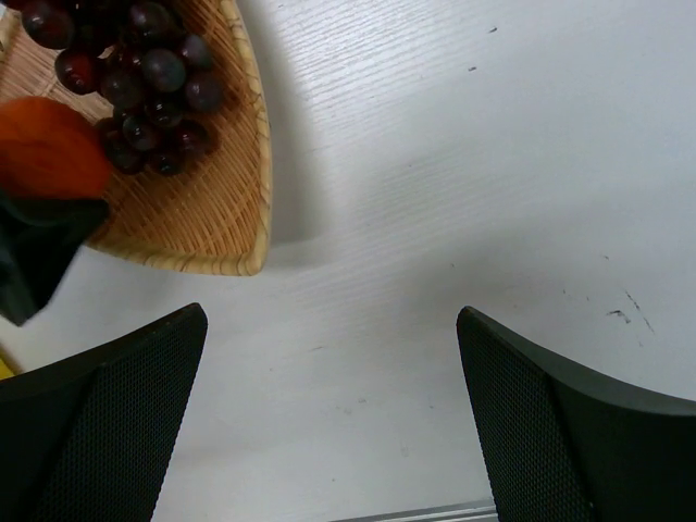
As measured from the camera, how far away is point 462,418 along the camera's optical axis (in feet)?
1.005

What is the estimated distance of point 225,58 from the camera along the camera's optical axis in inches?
9.46

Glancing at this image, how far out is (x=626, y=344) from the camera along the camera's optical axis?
269 millimetres

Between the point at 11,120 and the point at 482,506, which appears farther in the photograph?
the point at 482,506

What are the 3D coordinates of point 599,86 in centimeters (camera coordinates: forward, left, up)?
(23.1, -13.8, 9.9)

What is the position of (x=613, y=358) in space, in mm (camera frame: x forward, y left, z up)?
(273, -172, -59)

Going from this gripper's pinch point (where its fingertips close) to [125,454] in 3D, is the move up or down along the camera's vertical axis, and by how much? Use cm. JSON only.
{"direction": "down", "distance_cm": 2.7}

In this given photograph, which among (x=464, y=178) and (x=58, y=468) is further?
(x=464, y=178)

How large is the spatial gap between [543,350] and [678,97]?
0.212 meters

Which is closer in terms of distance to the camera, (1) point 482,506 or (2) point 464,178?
(2) point 464,178

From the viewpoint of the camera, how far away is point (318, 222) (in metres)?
0.283

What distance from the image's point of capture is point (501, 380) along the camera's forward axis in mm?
108

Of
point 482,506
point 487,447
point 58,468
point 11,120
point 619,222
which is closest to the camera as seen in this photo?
point 58,468

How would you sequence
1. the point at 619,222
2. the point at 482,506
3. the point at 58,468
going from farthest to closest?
the point at 482,506 → the point at 619,222 → the point at 58,468

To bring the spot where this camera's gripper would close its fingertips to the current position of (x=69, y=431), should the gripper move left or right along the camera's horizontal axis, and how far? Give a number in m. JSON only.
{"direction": "left", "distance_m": 0.045}

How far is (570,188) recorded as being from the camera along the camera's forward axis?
0.816ft

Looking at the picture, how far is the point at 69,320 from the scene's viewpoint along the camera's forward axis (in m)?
0.345

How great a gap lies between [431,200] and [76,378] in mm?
220

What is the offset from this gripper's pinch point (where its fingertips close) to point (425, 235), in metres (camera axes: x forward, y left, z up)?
(0.123, -0.056, 0.037)

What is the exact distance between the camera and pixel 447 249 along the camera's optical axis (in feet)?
0.894

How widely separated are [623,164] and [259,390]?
0.289 meters

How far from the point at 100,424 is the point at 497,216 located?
0.234m

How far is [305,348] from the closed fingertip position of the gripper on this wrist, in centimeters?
17.1

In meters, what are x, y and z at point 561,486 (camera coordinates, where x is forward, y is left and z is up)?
(0.078, -0.040, -0.041)

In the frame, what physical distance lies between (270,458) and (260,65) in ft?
0.968

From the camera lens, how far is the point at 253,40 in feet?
0.839

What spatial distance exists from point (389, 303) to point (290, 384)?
102 mm
